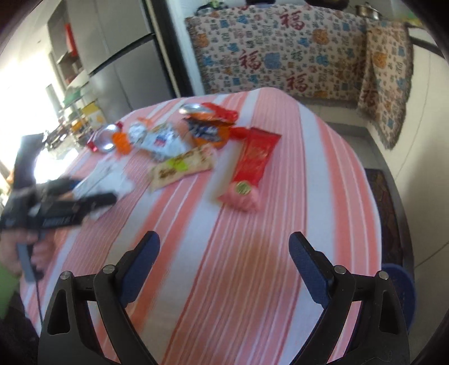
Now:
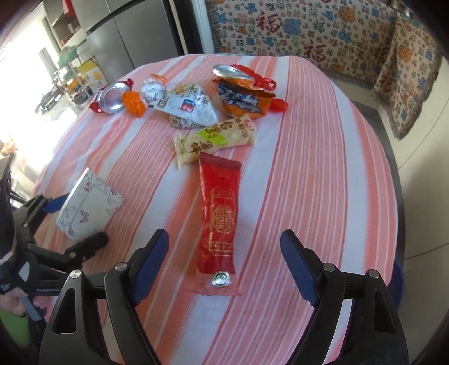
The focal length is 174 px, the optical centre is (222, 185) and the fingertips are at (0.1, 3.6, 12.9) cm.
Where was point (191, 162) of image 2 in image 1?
[160, 188]
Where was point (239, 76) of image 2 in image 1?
[200, 111]
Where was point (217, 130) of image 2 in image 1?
[181, 159]
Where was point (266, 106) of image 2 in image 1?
[226, 134]
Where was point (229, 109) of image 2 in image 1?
[197, 142]
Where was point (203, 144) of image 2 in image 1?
[168, 171]
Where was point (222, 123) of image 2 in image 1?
[186, 153]
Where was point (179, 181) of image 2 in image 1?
[150, 204]
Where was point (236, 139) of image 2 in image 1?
[197, 164]
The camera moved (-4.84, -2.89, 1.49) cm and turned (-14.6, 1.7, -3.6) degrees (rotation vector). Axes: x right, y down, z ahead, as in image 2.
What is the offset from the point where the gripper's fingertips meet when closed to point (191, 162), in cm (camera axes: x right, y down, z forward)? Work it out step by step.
In image 1: (160, 188)
Lens distortion: small
Without the rotation = (160, 188) rotated by (14.6, -1.7, 3.6) degrees = (153, 138)
Parallax in x = 153 - 191 = -38 px
Pixels from centre = 153 - 222 = -69 px
Depth = (focal length * move right - pixels from centre * move ahead) / parallax = (174 * (-4.84) - (-69) * 1.49) / (-38) = (-842.16 - (-102.81)) / (-38) = -739.35 / (-38) = 19.5 cm
Right of the camera = (x - centre x) * depth / focal length = (191 - 222) * 19.5 / 174 = -3.5 cm
Down from the camera = (y - centre y) * depth / focal length = (162 - 185) * 19.5 / 174 = -2.6 cm
Offset = (right, down, depth) - fingertips = (-3.5, -2.6, 19.5) - (0.1, 3.6, 12.9) = (-3.6, -6.2, 6.6) cm
Would the fingertips close on that exact spot? no
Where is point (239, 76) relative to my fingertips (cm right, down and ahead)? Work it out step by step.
In image 1: (200, 111)
Lens distortion: too large to triangulate
Estimated depth: about 17.0 cm
Right of the camera: about 1.9 cm
Down from the camera: about -12.5 cm
Offset = (right, down, depth) - fingertips = (1.9, -12.5, 17.0) - (0.1, 3.6, 12.9) = (1.8, -16.1, 4.1) cm
Would the fingertips close on that exact spot? no
